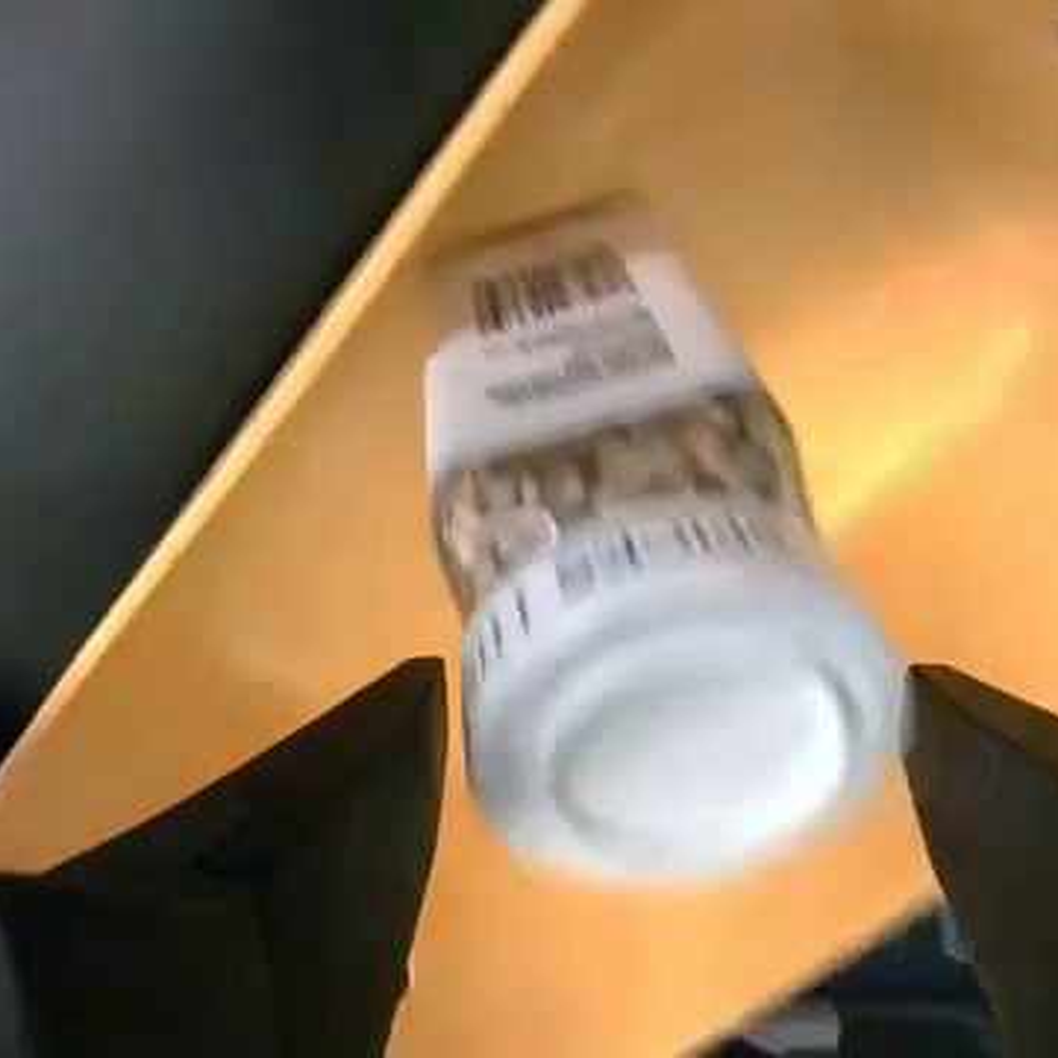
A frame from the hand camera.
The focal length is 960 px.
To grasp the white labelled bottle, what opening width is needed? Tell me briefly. 4.0 cm
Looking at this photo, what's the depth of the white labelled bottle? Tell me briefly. Looks like 8.9 cm.
